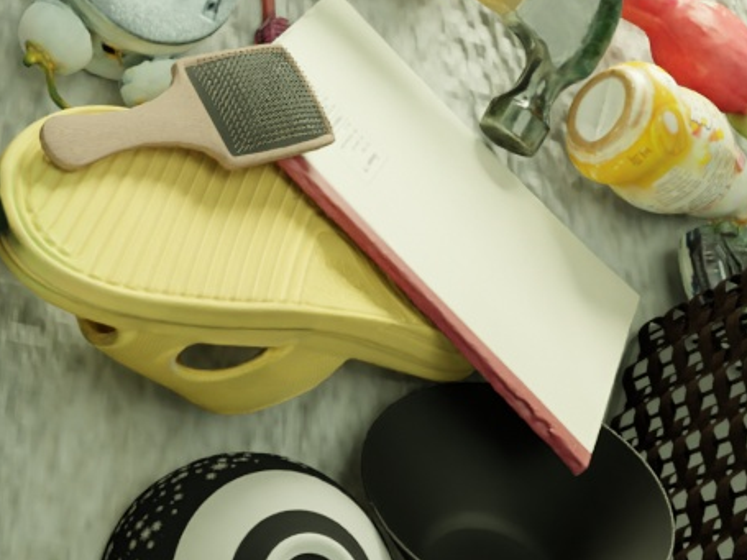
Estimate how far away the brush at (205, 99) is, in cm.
56.6
